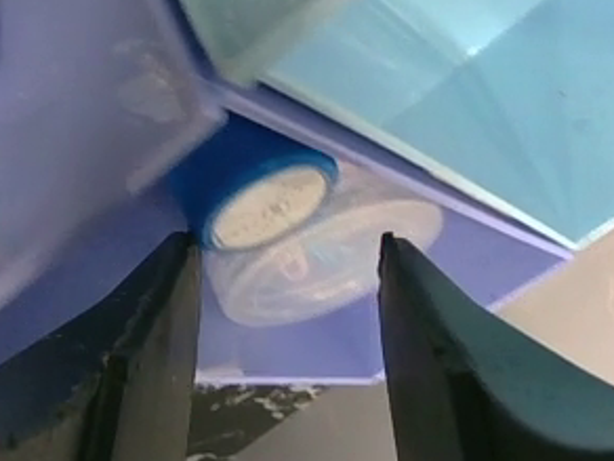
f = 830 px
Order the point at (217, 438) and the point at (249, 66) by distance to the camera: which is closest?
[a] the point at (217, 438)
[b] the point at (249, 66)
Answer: b
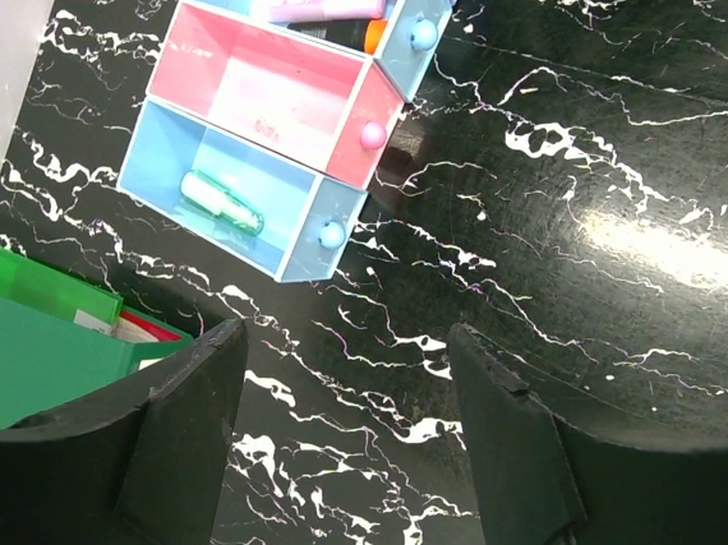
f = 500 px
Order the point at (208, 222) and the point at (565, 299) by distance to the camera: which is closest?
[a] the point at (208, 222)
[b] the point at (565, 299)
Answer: b
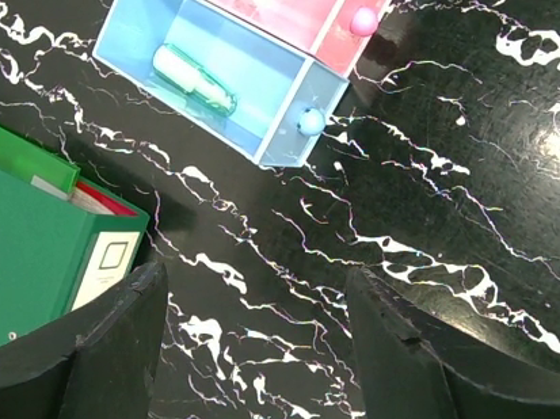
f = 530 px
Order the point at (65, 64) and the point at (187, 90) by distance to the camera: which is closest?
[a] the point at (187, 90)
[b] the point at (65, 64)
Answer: a
